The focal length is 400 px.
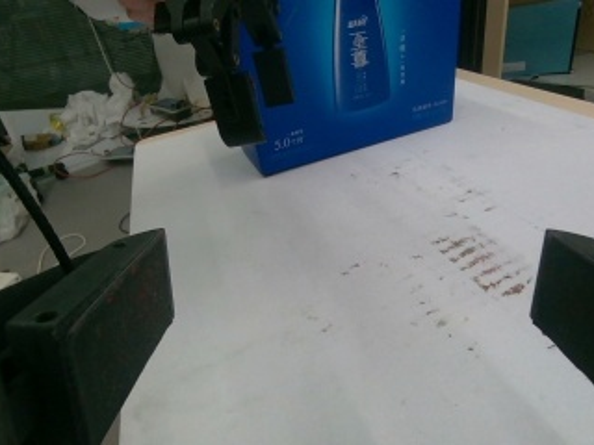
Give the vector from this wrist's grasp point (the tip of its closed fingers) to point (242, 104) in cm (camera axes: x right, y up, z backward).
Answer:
(-4.2, 6.8, -9.9)

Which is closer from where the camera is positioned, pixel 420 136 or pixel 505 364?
pixel 505 364

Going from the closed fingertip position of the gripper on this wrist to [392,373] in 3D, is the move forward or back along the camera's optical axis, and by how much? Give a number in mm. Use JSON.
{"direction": "forward", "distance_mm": 100}

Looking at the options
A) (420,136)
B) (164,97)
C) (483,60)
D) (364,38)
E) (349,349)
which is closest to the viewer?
(349,349)

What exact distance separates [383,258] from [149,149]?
1.384 ft

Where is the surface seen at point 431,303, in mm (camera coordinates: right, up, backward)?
(84, -50, -249)

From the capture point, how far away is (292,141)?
42.7 centimetres

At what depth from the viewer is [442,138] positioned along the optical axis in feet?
1.485

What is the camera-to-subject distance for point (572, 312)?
0.080 m

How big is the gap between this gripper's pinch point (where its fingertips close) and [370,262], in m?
0.186

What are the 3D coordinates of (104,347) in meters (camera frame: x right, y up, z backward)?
(-0.031, -0.020, -0.067)

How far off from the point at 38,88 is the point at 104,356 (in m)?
3.380

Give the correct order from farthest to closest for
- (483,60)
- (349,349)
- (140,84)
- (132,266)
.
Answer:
(140,84) > (483,60) > (349,349) > (132,266)

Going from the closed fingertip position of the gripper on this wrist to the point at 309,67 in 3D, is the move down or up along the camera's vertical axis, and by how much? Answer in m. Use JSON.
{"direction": "up", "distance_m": 0.159}

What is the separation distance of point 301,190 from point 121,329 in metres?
0.336

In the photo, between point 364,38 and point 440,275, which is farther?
point 364,38

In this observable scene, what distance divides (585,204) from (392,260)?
164mm

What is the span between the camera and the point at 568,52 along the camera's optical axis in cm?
262.4

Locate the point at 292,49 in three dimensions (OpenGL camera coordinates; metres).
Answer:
(-0.004, 0.165, -0.382)

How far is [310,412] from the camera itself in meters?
0.202

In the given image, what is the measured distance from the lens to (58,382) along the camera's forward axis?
5.9 cm

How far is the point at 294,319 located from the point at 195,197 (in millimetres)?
219

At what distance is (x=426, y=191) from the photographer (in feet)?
1.185

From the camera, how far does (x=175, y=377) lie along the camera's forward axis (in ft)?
0.771

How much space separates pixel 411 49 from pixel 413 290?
282mm

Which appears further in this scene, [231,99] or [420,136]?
[420,136]

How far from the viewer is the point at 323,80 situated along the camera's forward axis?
406 mm
